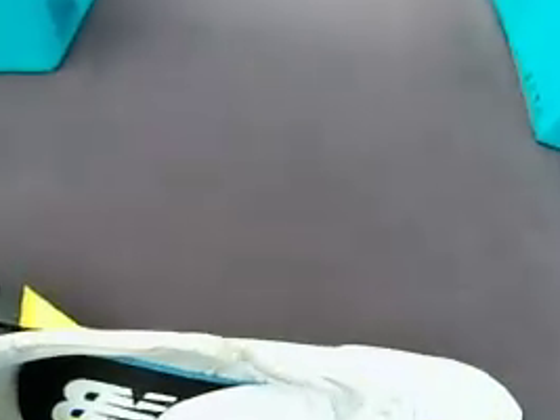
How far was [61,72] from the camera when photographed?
0.32 meters

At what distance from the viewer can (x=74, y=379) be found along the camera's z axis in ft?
0.61

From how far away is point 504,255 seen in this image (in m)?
0.29

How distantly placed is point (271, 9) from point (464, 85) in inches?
7.07

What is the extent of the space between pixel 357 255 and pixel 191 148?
0.432ft

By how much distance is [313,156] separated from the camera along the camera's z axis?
0.30 m

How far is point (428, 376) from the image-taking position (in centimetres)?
19.4

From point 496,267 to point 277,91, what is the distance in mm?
204

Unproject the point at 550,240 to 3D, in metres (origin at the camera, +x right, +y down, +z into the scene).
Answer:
(0.215, 0.017, 0.304)

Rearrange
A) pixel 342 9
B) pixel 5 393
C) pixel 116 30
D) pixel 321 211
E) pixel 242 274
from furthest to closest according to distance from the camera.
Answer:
pixel 342 9, pixel 116 30, pixel 321 211, pixel 242 274, pixel 5 393

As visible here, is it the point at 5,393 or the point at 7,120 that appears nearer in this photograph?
the point at 5,393

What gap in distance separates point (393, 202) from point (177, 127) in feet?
0.52

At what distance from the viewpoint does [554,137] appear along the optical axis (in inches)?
13.01

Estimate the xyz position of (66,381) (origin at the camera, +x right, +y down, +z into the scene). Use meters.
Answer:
(-0.104, 0.081, 0.184)

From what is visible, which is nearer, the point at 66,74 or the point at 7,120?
the point at 7,120

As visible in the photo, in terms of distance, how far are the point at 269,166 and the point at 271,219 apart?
0.04 metres

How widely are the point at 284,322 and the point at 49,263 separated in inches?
6.03

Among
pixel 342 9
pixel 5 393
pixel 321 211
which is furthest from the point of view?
pixel 342 9

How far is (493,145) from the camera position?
332mm

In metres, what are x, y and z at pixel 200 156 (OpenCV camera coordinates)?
(-0.053, -0.037, 0.295)

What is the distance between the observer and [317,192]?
0.962 ft

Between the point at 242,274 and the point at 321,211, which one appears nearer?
the point at 242,274

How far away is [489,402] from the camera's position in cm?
19.6
